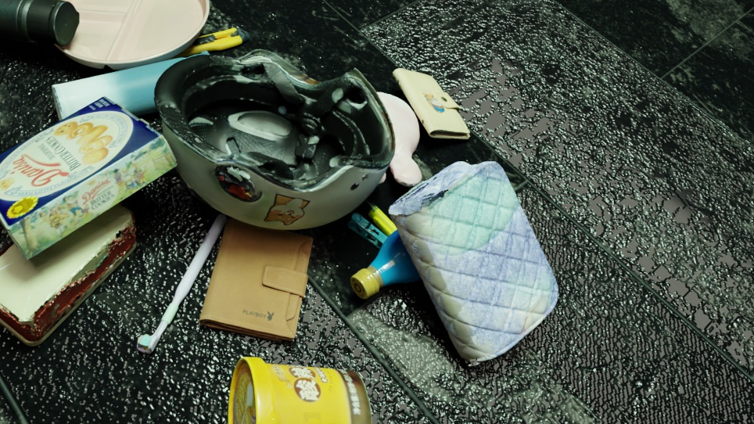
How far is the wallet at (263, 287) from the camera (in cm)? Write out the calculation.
Opposite edges: (268, 230), (246, 334)
Actual span parallel to the image plane ≈ 12.1 cm
Span in the image = √((268 − 246)² + (334 − 230)²) = 106 px
Focal length ≈ 720 px
Depth = focal length × actual span ÷ span in the image = 720 × 12.1 ÷ 106 = 82.2 cm
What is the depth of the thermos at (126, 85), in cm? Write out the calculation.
Opposite edges: (51, 87), (186, 58)
Actual span parallel to the image plane ≈ 17.9 cm
Span in the image = √((186 − 51)² + (87 − 58)²) = 138 px
Depth = focal length × actual span ÷ span in the image = 720 × 17.9 ÷ 138 = 93.4 cm
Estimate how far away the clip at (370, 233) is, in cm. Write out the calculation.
Opposite edges: (350, 217), (384, 242)
Actual span parallel to the image plane ≈ 5.0 cm
Span in the image = √((384 − 350)² + (242 − 217)²) = 42 px
Depth = focal length × actual span ÷ span in the image = 720 × 5.0 ÷ 42 = 85.7 cm
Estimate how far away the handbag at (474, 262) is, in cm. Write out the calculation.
Opposite edges: (434, 175), (516, 344)
Actual span parallel to the image plane ≈ 20.5 cm
Span in the image = √((516 − 434)² + (344 − 175)²) = 188 px
Depth = focal length × actual span ÷ span in the image = 720 × 20.5 ÷ 188 = 78.5 cm
